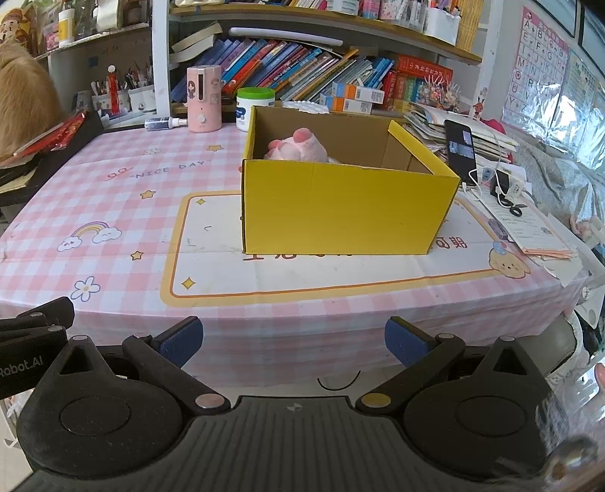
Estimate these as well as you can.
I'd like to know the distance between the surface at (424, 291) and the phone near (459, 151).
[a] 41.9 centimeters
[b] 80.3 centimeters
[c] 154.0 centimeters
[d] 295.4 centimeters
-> a
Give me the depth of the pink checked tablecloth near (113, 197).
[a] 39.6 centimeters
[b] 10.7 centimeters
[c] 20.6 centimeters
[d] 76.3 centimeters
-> a
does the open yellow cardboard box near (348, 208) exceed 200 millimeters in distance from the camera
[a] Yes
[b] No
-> a
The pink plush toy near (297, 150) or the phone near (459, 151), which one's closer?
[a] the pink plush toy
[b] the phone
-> a
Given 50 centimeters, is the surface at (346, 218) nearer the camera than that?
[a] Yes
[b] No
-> a
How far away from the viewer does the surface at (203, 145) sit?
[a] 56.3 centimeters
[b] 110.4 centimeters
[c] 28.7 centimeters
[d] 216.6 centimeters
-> a
